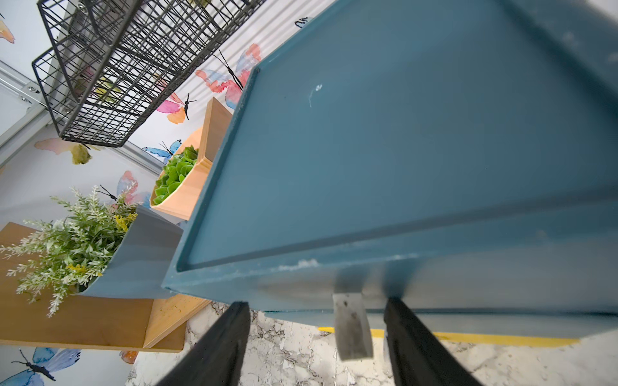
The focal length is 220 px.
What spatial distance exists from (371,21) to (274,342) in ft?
1.185

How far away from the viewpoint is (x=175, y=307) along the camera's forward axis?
0.363 meters

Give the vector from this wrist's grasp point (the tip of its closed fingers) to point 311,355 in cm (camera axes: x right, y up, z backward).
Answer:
(0.0, -14.4, -18.0)

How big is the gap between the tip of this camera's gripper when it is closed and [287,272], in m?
0.037

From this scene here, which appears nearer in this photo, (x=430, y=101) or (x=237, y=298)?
(x=430, y=101)

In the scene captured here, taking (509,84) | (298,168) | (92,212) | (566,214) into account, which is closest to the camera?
(566,214)

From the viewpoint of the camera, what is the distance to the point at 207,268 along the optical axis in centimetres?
9.8

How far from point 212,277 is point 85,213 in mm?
330

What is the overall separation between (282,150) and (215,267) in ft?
0.202

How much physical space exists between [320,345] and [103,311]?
0.351 meters

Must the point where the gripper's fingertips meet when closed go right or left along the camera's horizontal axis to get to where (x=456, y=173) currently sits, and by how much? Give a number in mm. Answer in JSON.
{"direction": "right", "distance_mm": 39}

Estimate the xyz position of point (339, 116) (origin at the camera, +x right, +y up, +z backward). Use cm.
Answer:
(1.3, 3.3, -10.2)

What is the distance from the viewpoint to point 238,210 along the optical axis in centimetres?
11.2

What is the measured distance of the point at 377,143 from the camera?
0.262 feet

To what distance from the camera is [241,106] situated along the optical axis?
178 millimetres

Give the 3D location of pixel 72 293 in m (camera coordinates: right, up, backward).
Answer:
(-0.339, -0.135, -0.307)

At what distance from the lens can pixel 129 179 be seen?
59.2cm

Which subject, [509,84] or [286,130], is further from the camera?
[286,130]

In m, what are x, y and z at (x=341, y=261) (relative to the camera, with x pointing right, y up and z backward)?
(0.009, -0.018, -0.060)

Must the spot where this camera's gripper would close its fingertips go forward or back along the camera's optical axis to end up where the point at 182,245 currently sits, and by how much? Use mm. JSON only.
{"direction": "forward", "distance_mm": 25}

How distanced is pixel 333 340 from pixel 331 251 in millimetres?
257

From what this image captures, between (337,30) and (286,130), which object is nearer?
(286,130)

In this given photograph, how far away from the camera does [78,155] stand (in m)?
0.524

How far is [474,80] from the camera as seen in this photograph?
69 millimetres

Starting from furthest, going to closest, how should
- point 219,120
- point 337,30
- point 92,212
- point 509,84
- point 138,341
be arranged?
point 138,341, point 92,212, point 219,120, point 337,30, point 509,84

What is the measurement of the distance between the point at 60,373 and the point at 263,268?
0.700 meters

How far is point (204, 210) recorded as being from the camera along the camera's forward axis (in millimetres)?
132
